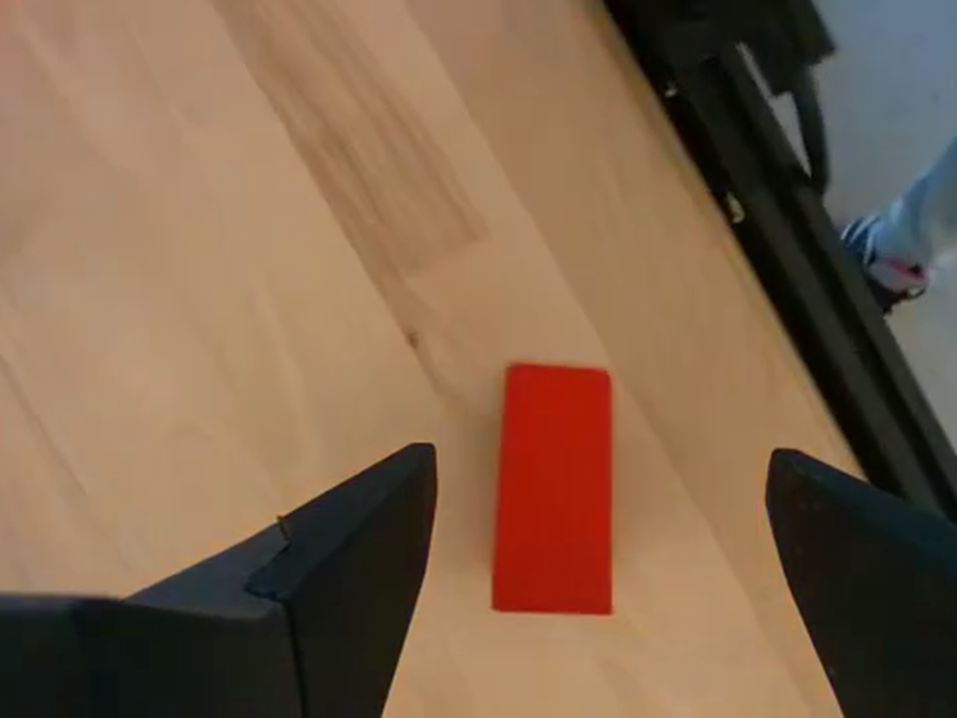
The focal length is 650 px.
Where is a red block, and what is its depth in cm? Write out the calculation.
Location: (557, 489)
Endpoints: (552, 365), (552, 613)
Apparent size = 613 - 365 = 248 px
Real size ≈ 6.7 cm
Distance from the camera = focal length · real size / apparent size = 650 · 6.7 / 248 = 17.6 cm
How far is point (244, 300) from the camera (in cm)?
17.9
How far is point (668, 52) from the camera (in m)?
0.19
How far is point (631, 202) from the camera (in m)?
0.19
